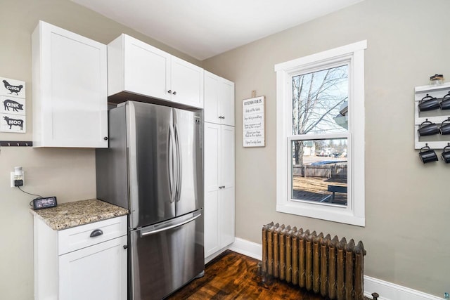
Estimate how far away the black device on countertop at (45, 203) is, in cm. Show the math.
Edges: (31, 204), (57, 200)
True span ≈ 21.7 cm
Span in pixels = √((57 − 31)² + (204 − 200)²) = 26 px
Focal length ≈ 210 px
Distance from the camera = focal length × true span / span in pixels = 210 × 21.7 / 26 = 175.3 cm
